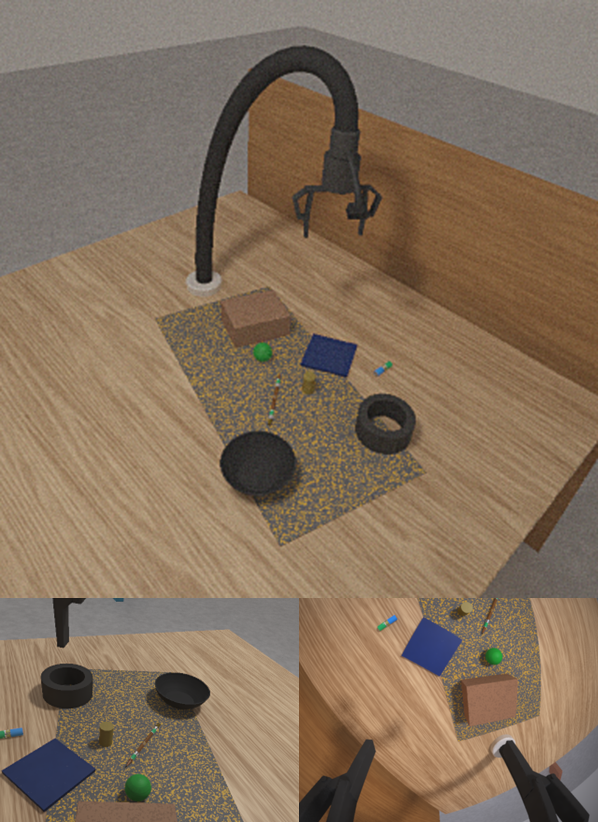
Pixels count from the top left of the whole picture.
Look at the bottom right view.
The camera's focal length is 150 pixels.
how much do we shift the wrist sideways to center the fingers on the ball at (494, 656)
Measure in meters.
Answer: The horizontal offset in the image from the tool tip to the ball at (494, 656) is 0.136 m right.
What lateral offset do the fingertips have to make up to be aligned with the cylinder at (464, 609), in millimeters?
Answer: Compared with the fingertips, the cylinder at (464, 609) sits off to the side by 63 mm right.
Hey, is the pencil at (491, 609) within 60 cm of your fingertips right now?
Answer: Yep.
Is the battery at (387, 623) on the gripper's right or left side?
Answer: Relative to my fingers, the battery at (387, 623) is on my left.
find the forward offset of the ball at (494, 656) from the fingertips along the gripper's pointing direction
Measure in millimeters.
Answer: The fingertips would draw even with the ball at (494, 656) after a forward move of 240 mm.
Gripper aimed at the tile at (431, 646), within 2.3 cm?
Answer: Nope.
